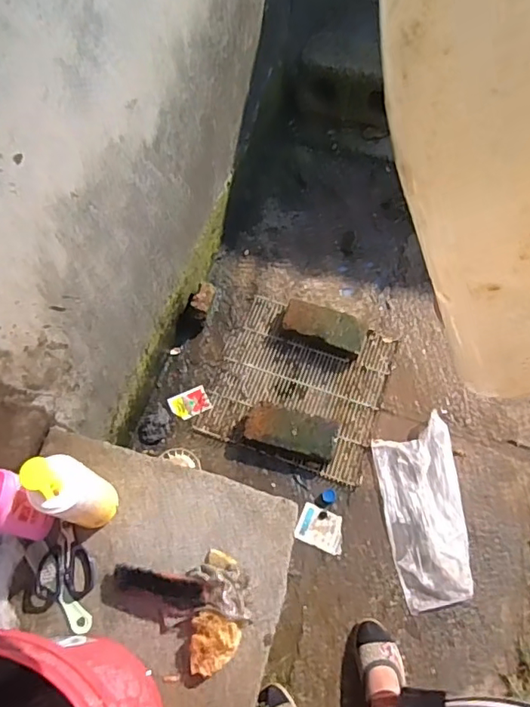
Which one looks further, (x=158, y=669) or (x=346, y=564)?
(x=346, y=564)

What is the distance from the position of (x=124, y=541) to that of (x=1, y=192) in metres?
0.565

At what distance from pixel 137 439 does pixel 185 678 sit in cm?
71.3

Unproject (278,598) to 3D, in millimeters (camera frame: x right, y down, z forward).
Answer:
(21, 390, 850)

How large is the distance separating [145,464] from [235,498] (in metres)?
0.169

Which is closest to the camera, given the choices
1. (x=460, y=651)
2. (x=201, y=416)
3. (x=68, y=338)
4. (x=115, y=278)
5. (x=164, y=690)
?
(x=164, y=690)

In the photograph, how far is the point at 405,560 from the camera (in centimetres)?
129.3

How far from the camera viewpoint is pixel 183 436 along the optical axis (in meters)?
1.447

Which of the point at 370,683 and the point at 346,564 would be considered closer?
the point at 370,683

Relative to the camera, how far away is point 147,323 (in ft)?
4.442

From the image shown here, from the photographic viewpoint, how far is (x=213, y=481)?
92.3 centimetres

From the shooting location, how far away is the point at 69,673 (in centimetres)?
49.6

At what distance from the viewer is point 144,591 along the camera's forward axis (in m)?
0.838

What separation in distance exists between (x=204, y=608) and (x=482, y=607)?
0.781 m

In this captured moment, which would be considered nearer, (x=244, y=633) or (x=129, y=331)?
(x=244, y=633)

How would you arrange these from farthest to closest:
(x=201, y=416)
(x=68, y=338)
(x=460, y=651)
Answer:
(x=201, y=416)
(x=460, y=651)
(x=68, y=338)

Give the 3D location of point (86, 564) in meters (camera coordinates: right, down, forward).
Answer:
(-0.290, 0.343, 0.869)

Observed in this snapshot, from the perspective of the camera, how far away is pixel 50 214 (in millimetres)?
779

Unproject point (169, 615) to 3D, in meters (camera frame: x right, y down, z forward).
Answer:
(-0.149, 0.408, 0.832)

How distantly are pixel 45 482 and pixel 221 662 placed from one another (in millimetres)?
385

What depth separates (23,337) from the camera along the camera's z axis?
0.806m

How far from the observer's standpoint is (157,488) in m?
0.921

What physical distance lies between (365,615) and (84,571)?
704 mm
